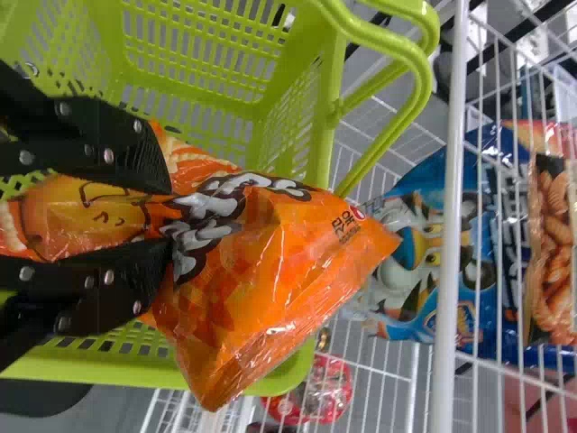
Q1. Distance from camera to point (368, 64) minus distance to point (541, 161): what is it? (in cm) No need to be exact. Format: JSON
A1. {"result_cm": 145}

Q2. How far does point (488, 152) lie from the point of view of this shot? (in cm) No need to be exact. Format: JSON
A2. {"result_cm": 40}

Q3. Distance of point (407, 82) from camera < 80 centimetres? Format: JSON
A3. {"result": false}

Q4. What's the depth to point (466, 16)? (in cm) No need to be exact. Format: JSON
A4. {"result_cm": 33}

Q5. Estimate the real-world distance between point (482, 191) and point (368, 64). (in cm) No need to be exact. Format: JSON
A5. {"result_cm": 156}

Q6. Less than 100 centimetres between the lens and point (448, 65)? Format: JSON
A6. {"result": false}

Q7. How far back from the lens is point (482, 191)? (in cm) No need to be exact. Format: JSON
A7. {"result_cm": 40}

